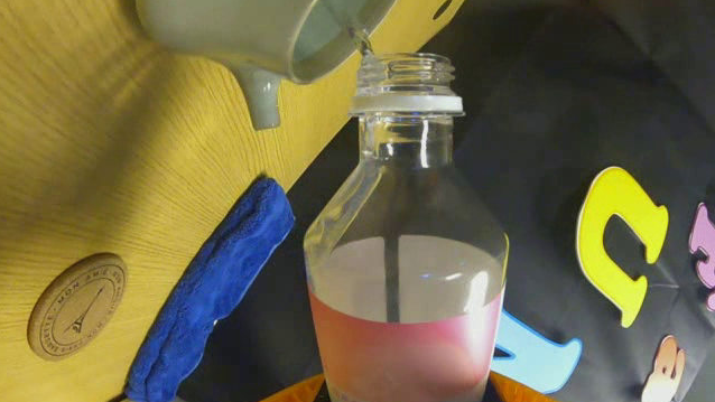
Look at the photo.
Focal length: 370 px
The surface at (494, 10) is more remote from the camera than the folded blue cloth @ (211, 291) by 250 mm.
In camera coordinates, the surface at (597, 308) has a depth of 530 mm.
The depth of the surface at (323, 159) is 536 mm.
